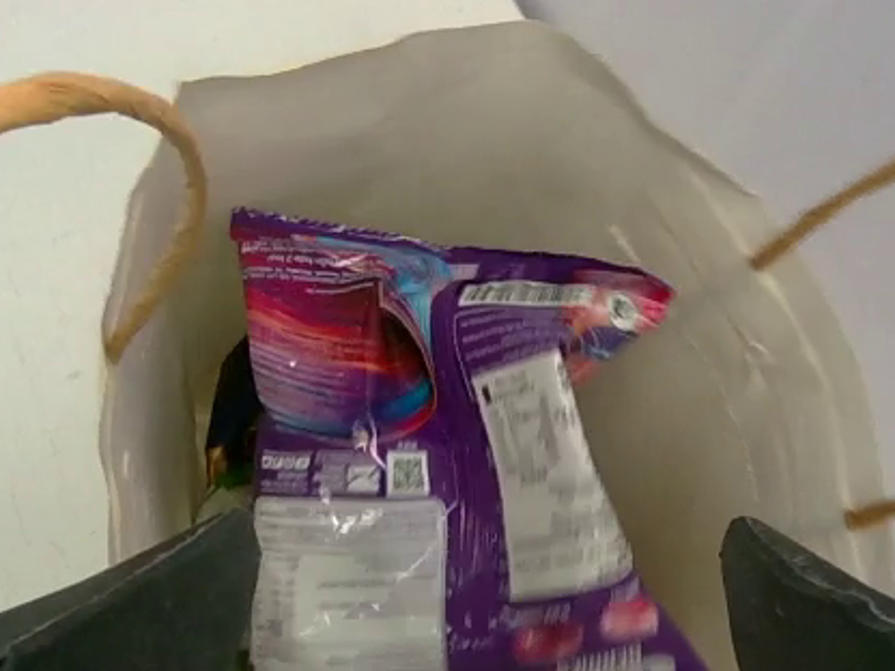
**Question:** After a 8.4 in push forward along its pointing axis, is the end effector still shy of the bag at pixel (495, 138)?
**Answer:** no

